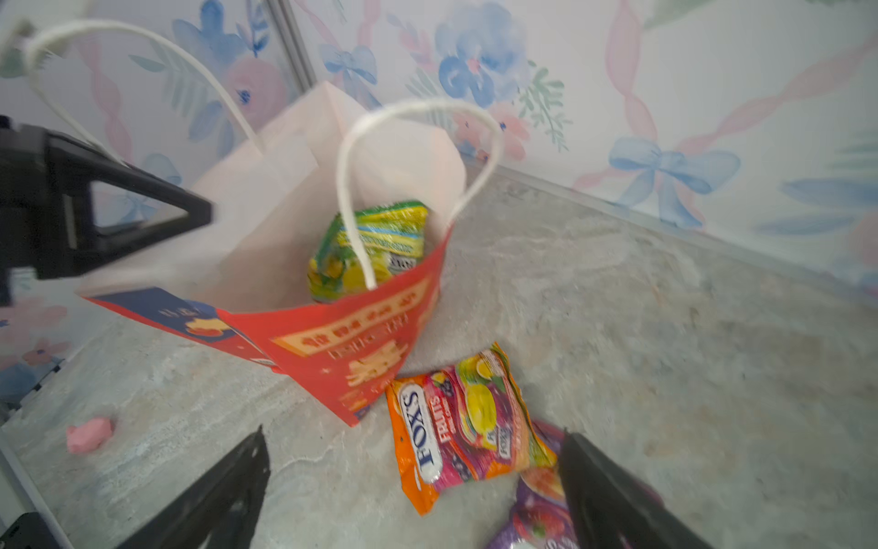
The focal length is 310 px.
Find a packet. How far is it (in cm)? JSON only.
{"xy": [464, 437], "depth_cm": 32.1}
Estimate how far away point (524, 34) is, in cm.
41.0
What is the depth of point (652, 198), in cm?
47.4
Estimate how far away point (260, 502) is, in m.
0.075
